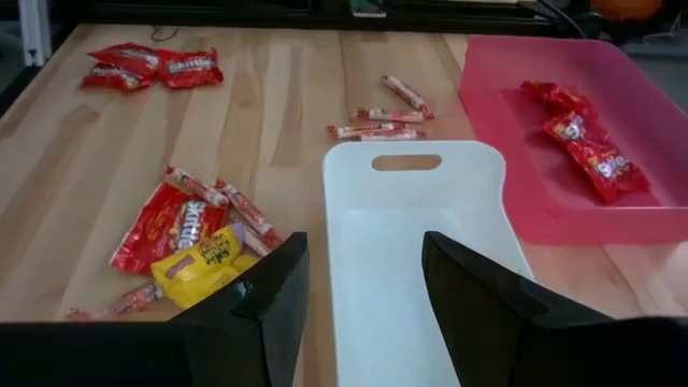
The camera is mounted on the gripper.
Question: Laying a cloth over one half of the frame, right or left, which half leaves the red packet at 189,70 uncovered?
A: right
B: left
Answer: A

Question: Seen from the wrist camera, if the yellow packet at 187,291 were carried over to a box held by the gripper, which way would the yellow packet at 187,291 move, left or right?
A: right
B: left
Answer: A

